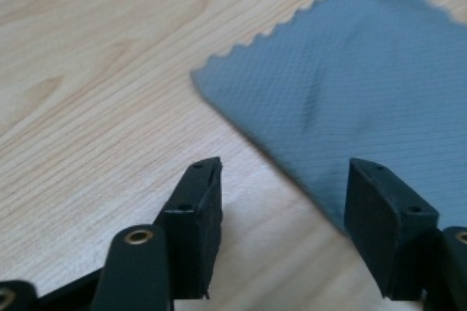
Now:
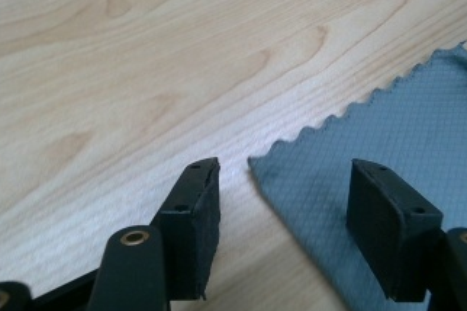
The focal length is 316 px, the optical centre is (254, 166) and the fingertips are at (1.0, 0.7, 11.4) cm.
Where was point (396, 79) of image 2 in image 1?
out of view
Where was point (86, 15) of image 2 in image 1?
out of view
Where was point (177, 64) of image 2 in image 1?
[129, 19]
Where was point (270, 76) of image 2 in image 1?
[208, 16]
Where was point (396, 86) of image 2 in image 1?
[316, 6]
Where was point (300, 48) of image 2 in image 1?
out of view
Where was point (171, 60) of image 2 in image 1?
[124, 16]
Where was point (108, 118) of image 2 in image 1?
[75, 64]
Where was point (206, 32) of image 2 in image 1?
out of view
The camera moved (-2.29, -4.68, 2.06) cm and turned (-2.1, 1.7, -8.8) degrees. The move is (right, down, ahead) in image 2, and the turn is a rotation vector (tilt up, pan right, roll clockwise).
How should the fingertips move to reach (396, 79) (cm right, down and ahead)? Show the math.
Same point in image 1: out of view, so can't triangulate
Depth by eye ≈ 14.4 cm
Right of the camera = (x − centre x) × depth / focal length = (396 − 254) × 14.4 / 316 = 6.5 cm
Down from the camera = (y − centre y) × depth / focal length = (79 − 166) × 14.4 / 316 = -4.0 cm
Offset = (right, down, depth) − fingertips = (6.5, -4.0, 14.4) − (1.0, 0.7, 11.4) = (5.5, -4.7, 3.0) cm
Between the fingers? no
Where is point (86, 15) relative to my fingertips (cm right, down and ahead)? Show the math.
Same point in image 1: out of view, so can't triangulate
Depth by eye ≈ 14.2 cm
Right of the camera = (x − centre x) × depth / focal length = (86 − 254) × 14.2 / 316 = -7.5 cm
Down from the camera = (y − centre y) × depth / focal length = (15 − 166) × 14.2 / 316 = -6.8 cm
Offset = (right, down, depth) − fingertips = (-7.5, -6.8, 14.2) − (1.0, 0.7, 11.4) = (-8.5, -7.5, 2.8) cm
Between the fingers? no
